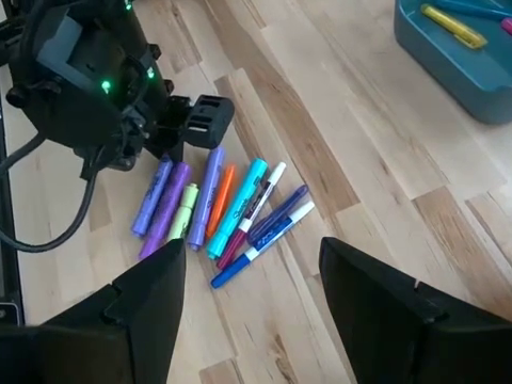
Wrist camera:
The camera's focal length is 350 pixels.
If the gripper were lined up over the yellow marker at (472, 38) but meant to reach the green marker at (182, 214), which way should it shift in the image, left or right?
Answer: left
If the frame were rotated by one half-turn, where would the green marker at (182, 214) sit relative to the yellow marker at (472, 38), left or right?
Answer: right
Trimming the image from the bottom edge upward, which of the yellow marker at (472, 38) or the green marker at (182, 214) stays visible longer?
Answer: the yellow marker
Scanning the photo from top to bottom, do you reach the green marker at (182, 214) before the yellow marker at (472, 38)?
Answer: no
